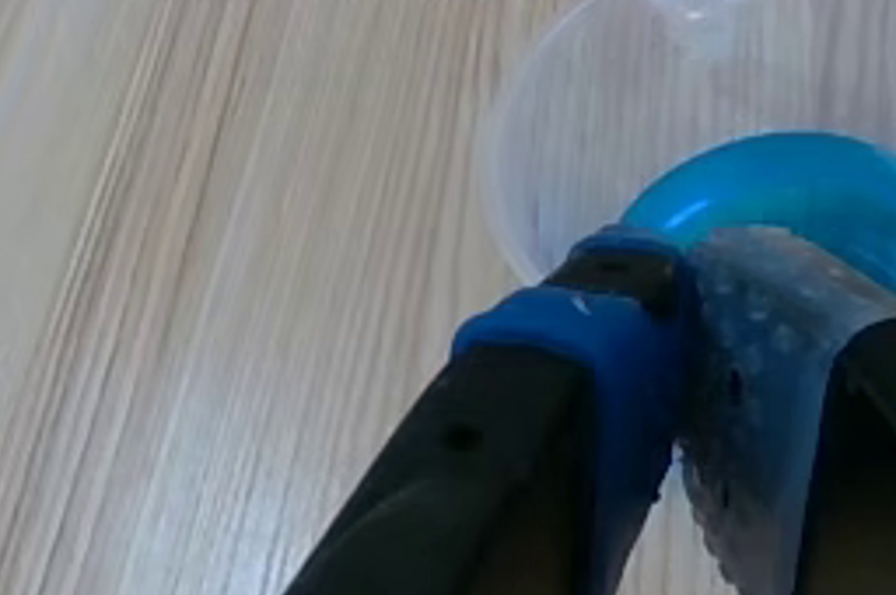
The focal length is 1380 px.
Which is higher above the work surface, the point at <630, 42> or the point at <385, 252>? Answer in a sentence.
Of the point at <630, 42> and the point at <385, 252>, the point at <630, 42> is higher.
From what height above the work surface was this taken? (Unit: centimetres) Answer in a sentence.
The camera is 25.7 cm above the work surface.
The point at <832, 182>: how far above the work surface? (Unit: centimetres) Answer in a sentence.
The point at <832, 182> is 4.4 cm above the work surface.
